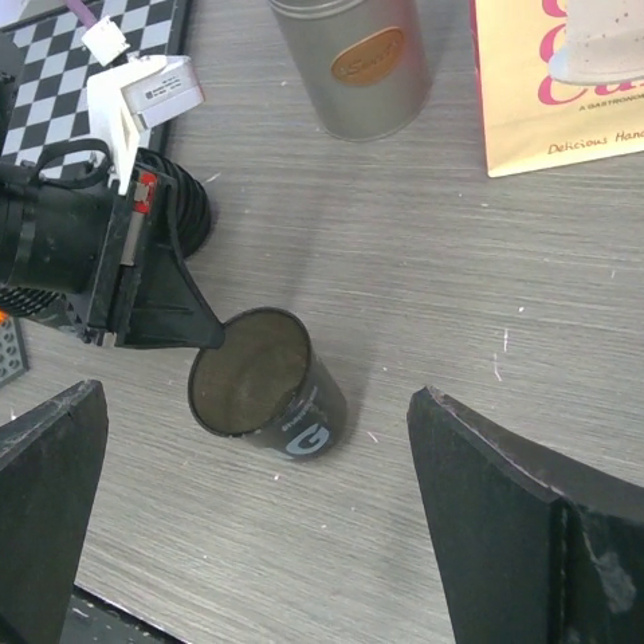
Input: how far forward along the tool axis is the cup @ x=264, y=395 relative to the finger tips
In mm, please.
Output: The cup @ x=264, y=395: 145 mm.
